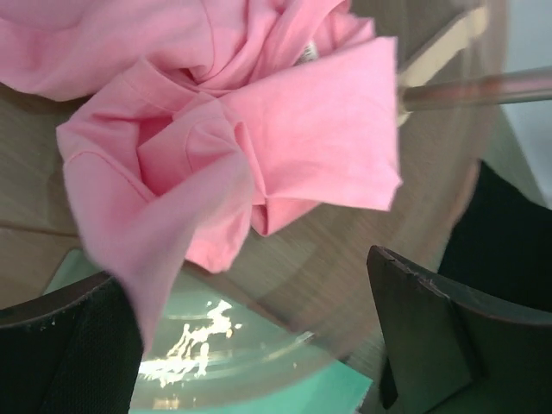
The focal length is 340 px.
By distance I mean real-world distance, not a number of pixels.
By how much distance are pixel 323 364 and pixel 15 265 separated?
0.929 ft

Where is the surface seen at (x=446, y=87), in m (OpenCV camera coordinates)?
(0.143, -0.102, 0.284)

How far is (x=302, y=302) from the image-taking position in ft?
1.22

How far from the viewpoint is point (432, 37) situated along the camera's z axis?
39.3cm

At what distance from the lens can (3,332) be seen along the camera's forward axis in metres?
0.06

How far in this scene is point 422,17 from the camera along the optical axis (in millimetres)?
387

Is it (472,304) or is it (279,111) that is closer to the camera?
(472,304)

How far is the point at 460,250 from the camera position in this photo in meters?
0.49

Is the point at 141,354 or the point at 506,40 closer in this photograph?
the point at 141,354

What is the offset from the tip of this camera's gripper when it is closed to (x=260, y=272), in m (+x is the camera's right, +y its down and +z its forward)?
(-0.013, 0.046, 0.193)

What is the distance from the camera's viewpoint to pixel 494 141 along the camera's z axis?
500 mm

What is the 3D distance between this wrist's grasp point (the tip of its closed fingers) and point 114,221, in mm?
74

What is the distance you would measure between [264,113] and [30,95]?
0.16m

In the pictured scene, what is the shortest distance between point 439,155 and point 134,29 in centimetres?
39.2

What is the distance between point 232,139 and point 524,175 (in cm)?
57.1

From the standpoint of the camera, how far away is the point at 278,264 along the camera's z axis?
35.1 cm

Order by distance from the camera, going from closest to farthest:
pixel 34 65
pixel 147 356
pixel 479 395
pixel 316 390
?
1. pixel 479 395
2. pixel 34 65
3. pixel 147 356
4. pixel 316 390

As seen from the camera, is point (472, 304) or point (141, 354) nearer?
point (472, 304)

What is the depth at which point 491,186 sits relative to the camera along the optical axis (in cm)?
50.8

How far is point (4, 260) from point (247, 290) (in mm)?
198

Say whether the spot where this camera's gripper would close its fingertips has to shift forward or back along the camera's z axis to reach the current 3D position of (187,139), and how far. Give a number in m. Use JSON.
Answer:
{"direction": "forward", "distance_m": 0.036}

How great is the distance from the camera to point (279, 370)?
1.049ft

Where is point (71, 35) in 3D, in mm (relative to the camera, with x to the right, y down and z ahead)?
(-122, -103, 198)

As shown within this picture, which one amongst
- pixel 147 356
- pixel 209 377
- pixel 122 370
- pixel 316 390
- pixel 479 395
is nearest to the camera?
pixel 479 395

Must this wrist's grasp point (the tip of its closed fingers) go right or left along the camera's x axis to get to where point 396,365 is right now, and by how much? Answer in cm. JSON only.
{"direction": "right", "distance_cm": 4.6}

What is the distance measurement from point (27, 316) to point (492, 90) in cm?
31.4

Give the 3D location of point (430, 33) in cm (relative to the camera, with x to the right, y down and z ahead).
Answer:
(18.0, -20.5, 39.2)
